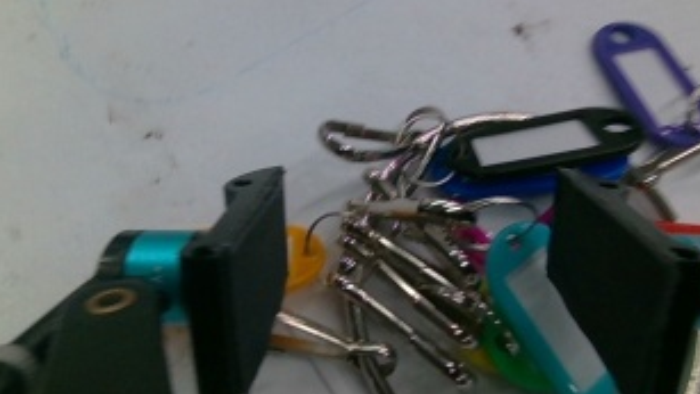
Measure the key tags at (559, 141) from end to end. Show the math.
Actual size ≈ 4.9 cm
Endpoints: (449, 159), (638, 129)
Apparent size = √((638 - 449)² + (159 - 129)²) = 191 px
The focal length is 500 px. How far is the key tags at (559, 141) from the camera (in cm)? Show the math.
Distance from the camera = focal length × actual size / apparent size = 500 × 4.9 / 191 = 12.8 cm
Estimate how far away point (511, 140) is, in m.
0.126
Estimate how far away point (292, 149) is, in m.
0.137
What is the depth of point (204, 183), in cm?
13.3
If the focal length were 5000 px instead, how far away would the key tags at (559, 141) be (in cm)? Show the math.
Distance from the camera = focal length × actual size / apparent size = 5000 × 4.9 / 191 = 128.3 cm
